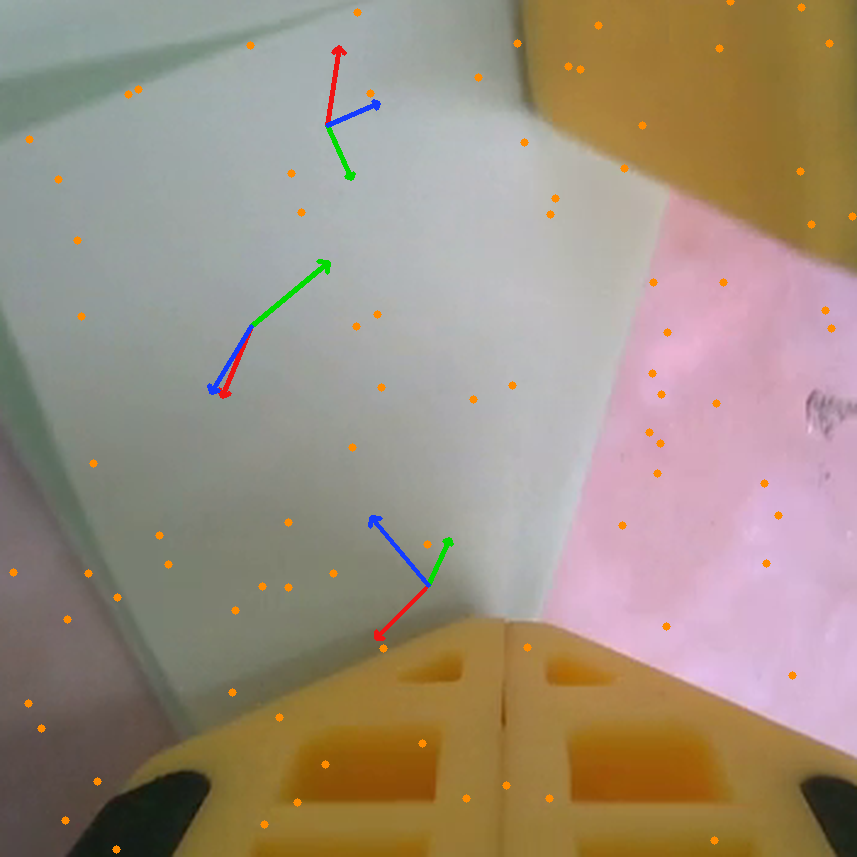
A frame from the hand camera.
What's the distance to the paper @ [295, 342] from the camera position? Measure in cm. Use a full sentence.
The estimated depth of the paper @ [295, 342] from the camera is 8.1 centimeters.
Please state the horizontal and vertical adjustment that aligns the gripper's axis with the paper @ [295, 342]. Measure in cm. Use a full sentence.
In its own frame, the gripper should go toward the paper @ [295, 342] by 1.8 centimeters left and 3.5 centimeters up.
